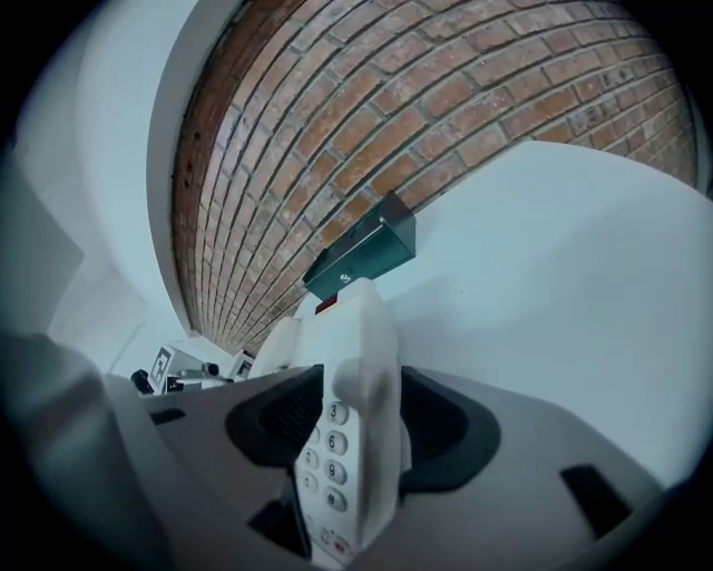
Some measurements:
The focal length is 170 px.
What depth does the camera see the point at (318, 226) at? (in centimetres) approximately 42.9 centimetres
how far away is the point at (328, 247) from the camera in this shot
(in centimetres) approximately 45.9 centimetres
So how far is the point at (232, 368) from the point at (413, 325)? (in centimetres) approximately 192.3 centimetres
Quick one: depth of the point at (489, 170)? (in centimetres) approximately 23.2 centimetres
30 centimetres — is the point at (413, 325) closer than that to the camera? yes
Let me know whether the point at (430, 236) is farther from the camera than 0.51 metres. no
